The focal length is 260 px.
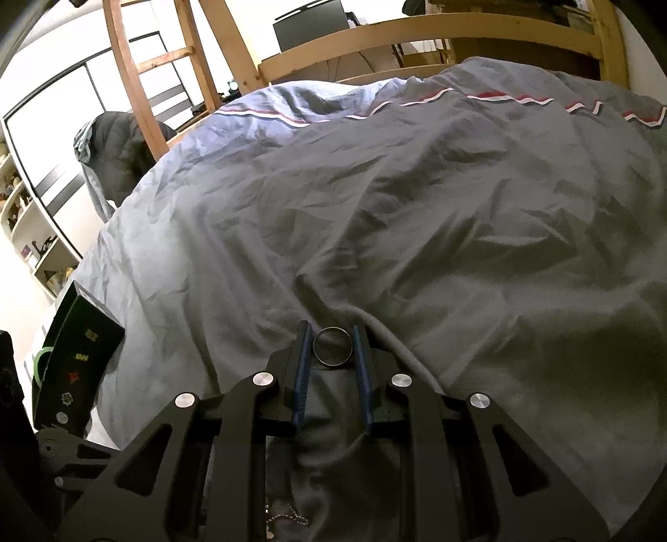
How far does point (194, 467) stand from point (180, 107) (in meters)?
2.879

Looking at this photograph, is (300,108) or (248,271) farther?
(300,108)

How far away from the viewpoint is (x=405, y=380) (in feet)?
0.254

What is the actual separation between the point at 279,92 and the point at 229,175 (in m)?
0.240

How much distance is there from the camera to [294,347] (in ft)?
0.322

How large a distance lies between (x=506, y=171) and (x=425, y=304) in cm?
11.9

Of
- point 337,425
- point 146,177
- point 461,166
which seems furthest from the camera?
point 146,177

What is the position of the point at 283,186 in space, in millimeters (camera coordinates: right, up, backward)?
(-44, 72, -212)

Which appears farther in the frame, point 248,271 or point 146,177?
point 146,177

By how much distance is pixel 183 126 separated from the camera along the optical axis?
152.6 cm

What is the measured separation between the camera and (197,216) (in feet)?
0.769

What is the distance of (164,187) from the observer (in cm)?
35.1

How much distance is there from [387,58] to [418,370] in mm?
1915

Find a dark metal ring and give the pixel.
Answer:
(334,347)

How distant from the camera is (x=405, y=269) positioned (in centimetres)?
12.6

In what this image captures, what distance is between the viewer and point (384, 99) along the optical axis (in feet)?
1.103

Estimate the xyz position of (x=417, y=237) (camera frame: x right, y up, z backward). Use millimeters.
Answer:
(45, 17, -134)

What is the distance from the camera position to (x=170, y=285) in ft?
0.634
